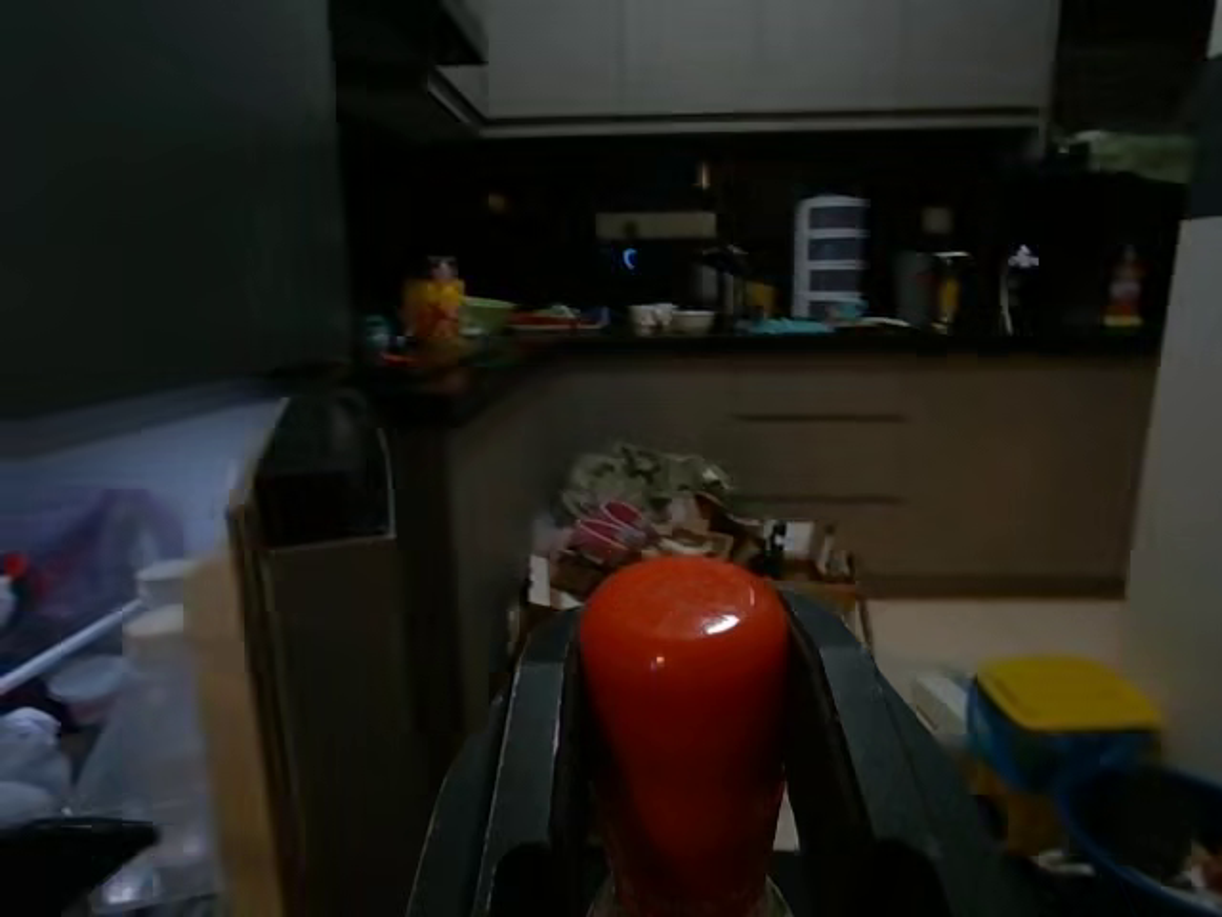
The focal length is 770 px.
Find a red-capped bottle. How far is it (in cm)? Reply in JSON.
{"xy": [684, 635], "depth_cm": 8.3}
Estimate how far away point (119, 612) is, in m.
0.780
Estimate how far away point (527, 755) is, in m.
0.074
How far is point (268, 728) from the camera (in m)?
0.348
